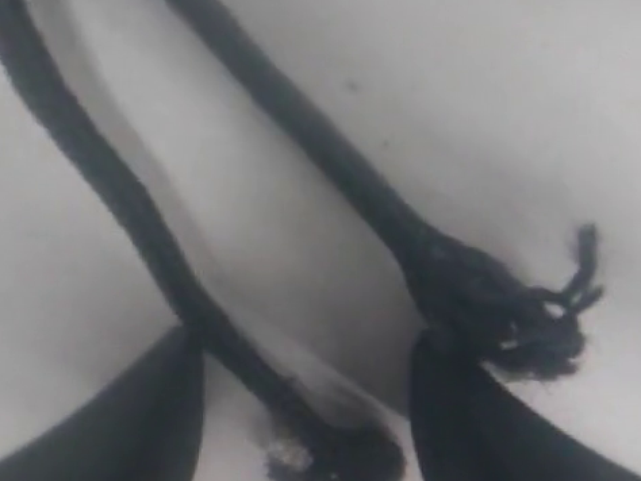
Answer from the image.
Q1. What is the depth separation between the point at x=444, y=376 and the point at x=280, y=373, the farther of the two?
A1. roughly 23 millimetres

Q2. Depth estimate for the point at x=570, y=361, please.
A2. roughly 124 millimetres

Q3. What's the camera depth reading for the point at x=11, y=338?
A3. roughly 118 millimetres

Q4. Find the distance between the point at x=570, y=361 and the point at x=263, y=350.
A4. roughly 56 millimetres

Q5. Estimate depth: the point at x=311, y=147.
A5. roughly 107 millimetres

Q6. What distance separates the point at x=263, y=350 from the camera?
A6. roughly 120 millimetres

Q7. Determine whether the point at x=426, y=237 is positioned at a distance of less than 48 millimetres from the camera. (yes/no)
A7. no

